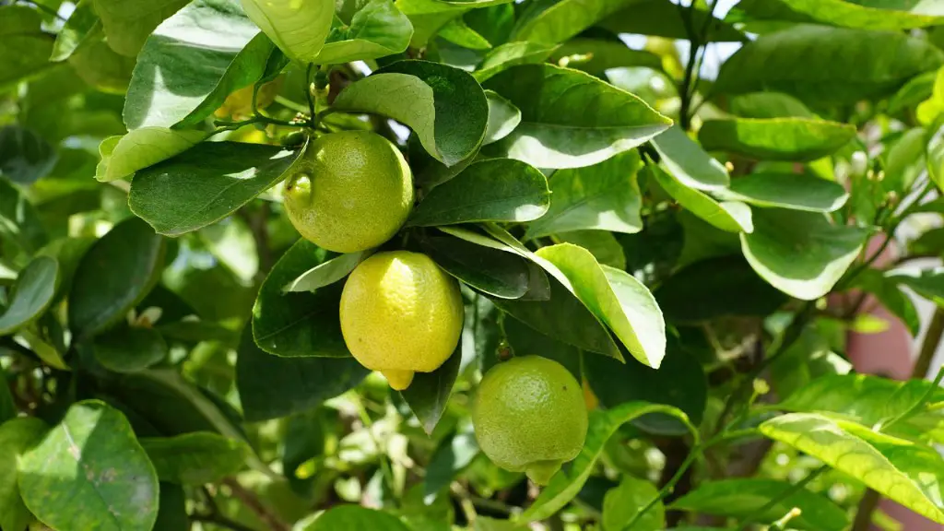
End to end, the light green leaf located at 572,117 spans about 10.6 cm.
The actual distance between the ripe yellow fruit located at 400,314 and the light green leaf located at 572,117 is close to 16.2 cm.
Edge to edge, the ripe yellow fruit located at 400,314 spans 6.3 cm.
